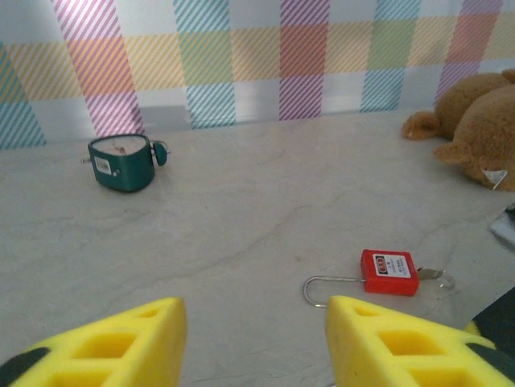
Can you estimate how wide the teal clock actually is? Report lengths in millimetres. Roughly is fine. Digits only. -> 100
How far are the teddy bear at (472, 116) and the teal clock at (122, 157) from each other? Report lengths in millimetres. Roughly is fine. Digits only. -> 461
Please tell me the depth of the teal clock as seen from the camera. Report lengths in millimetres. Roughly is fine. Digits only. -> 407
